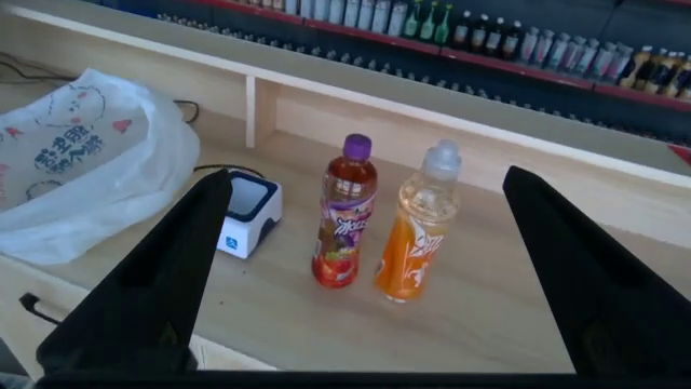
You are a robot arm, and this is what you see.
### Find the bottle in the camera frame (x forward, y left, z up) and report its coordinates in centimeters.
(32.5, -7.7, 0.0)

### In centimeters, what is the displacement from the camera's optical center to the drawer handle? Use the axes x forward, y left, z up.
(44.1, 39.4, -13.4)

